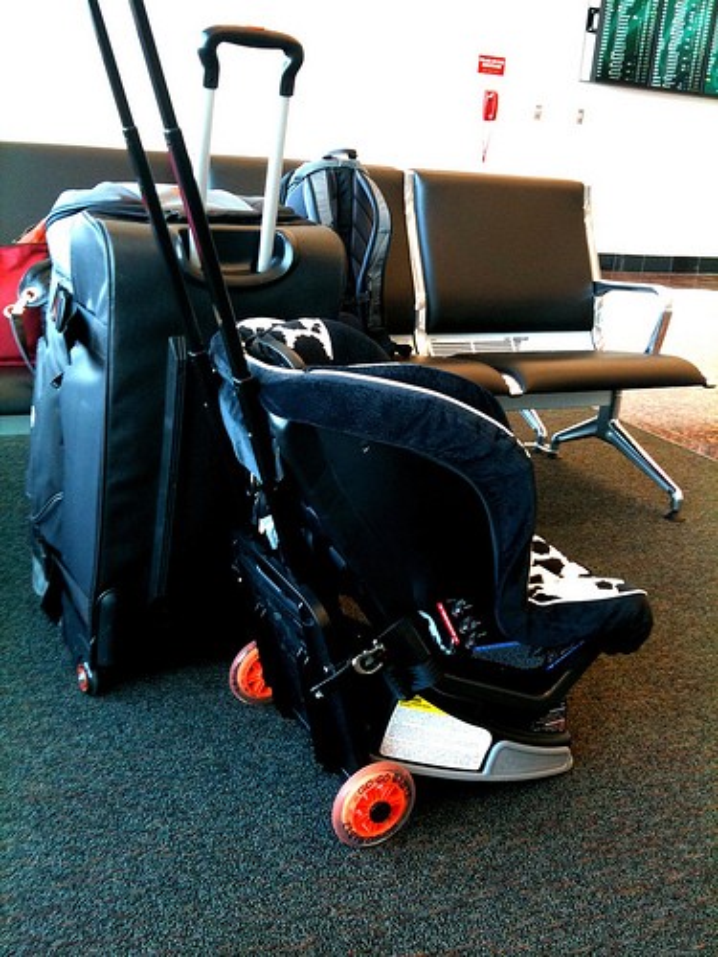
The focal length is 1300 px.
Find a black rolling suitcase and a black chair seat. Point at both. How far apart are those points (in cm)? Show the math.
Black rolling suitcase: at (148, 420), depth ≈ 203.5 cm
Black chair seat: at (592, 370), depth ≈ 307.3 cm
Difference across the image ≈ 89.6 cm
Depth difference = 307.3 - 203.5 = 103.8 cm
Total distance = √(difference across the image² + depth difference²) = √(89.6² + 103.8²) = 137.1 cm
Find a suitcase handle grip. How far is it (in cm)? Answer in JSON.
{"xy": [255, 43], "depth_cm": 177.1}
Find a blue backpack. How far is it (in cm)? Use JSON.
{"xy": [353, 224], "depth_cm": 278.2}
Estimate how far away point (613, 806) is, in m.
1.982
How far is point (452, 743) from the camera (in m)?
1.900
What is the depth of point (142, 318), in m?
1.975
